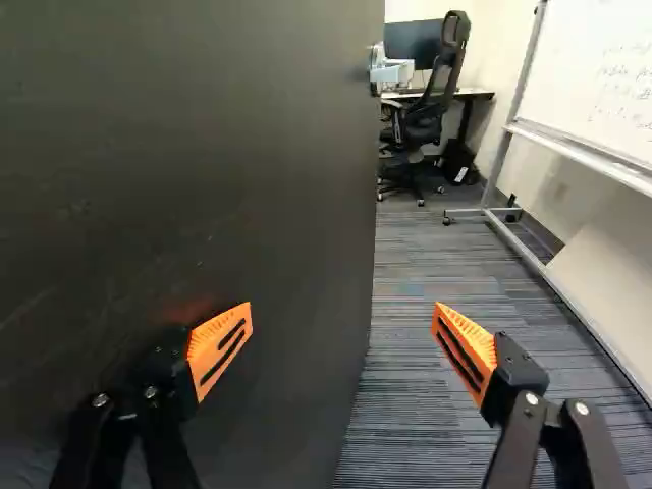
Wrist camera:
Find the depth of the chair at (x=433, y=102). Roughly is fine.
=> Looking through the camera, the chair at (x=433, y=102) is about 6 feet away.
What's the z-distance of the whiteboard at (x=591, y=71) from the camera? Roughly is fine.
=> The camera's distance to the whiteboard at (x=591, y=71) comes out to 3 feet.
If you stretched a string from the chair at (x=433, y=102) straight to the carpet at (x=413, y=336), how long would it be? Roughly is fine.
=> Going straight from the chair at (x=433, y=102) to the carpet at (x=413, y=336) covers 5 feet.
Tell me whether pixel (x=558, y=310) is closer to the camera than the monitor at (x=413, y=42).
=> yes
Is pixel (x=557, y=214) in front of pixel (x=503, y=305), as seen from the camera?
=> no
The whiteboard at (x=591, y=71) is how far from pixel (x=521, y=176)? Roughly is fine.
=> The vector from pixel (x=521, y=176) to the whiteboard at (x=591, y=71) has a length of 3 feet.
